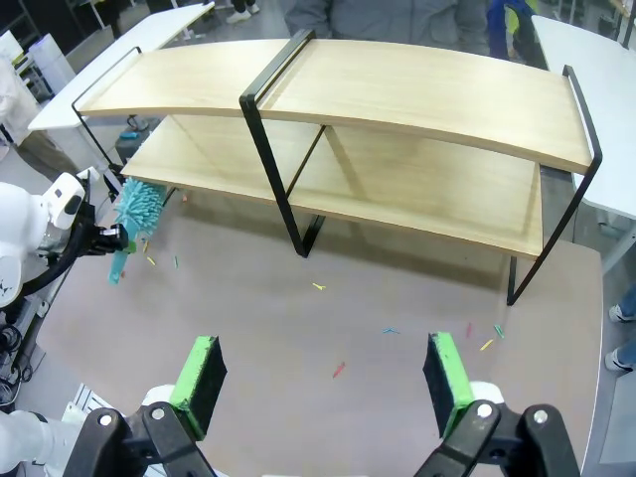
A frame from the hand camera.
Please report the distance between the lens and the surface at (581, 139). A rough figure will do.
Roughly 31 cm.
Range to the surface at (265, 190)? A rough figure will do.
Looks like 58 cm.
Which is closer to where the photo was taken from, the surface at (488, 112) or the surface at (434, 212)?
The closer one is the surface at (488, 112).
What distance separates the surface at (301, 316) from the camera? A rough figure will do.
It's about 63 cm away.
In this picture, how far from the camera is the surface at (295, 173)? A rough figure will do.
I'd say 59 cm.
